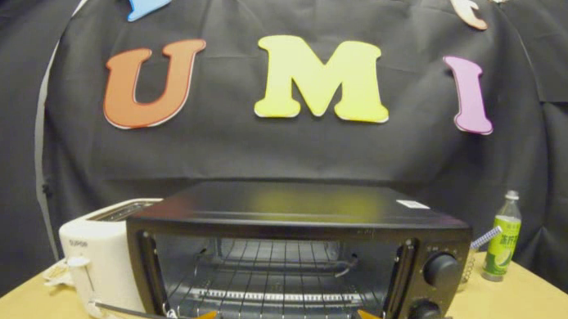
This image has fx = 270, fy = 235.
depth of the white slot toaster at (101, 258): 23.6 centimeters.
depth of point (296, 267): 37.7 centimeters.
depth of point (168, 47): 67.3 centimeters.
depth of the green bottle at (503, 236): 36.7 centimeters.
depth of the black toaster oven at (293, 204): 27.2 centimeters.
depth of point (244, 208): 24.6 centimeters.
